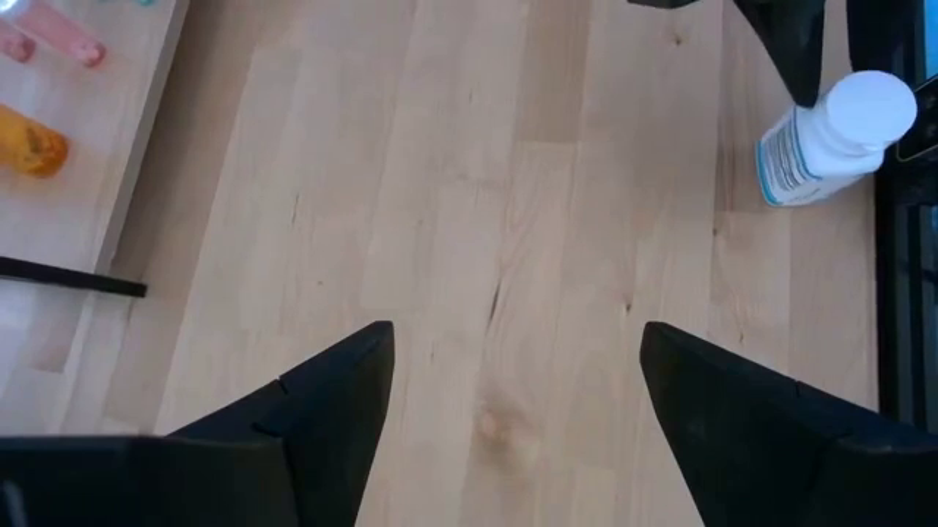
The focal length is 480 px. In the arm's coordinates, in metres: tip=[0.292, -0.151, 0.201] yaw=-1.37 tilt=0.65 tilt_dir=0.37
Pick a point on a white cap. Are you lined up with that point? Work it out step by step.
White cap: pixel (871, 107)
Spot straight below the gripper: (531, 388)
Error right in the image ≈ 0.172 m
Error up in the image ≈ 0.126 m
Image right, in the arm's axes = (cos(yaw), sin(yaw)) = (cos(-1.37), sin(-1.37)) = (0.199, -0.980)
Image up, in the arm's axes = (-sin(yaw), cos(yaw)) = (0.980, 0.199)
Move = error right * image right + error up * image up = 0.172 * (0.199, -0.980) + 0.126 * (0.980, 0.199) = (0.158, -0.143) m
Goal = tip + move = (0.292, -0.151) + (0.158, -0.143) = (0.450, -0.294) m
Length of the move = sqrt(0.158^2 + (-0.143)^2) = 0.213 m
Lined up (within 0.02 m)? 0.213 >= 0.02, so no
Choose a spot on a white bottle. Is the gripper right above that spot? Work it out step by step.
White bottle: pixel (818, 151)
Spot straight below the gripper: (531, 388)
Error right in the image ≈ 0.155 m
Error up in the image ≈ 0.114 m
Image right, in the arm's axes = (cos(yaw), sin(yaw)) = (cos(-1.37), sin(-1.37)) = (0.199, -0.980)
Image up, in the arm's axes = (-sin(yaw), cos(yaw)) = (0.980, 0.199)
Move = error right * image right + error up * image up = 0.155 * (0.199, -0.980) + 0.114 * (0.980, 0.199) = (0.143, -0.129) m
Goal = tip + move = (0.292, -0.151) + (0.143, -0.129) = (0.435, -0.280) m
Length of the move = sqrt(0.143^2 + (-0.129)^2) = 0.193 m
Lined up (within 0.02 m)? 0.193 >= 0.02, so no
